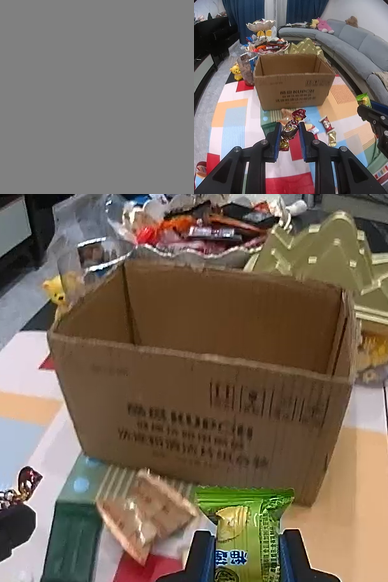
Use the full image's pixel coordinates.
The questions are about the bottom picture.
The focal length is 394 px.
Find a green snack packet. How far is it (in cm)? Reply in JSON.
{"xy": [245, 552], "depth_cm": 11.0}
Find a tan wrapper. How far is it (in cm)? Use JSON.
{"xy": [145, 513], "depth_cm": 30.8}
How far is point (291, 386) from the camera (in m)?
0.254
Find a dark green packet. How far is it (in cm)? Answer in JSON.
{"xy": [72, 545], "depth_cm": 31.2}
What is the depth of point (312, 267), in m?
0.397
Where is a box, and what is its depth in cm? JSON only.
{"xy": [202, 391], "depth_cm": 27.4}
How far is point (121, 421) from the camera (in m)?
0.319
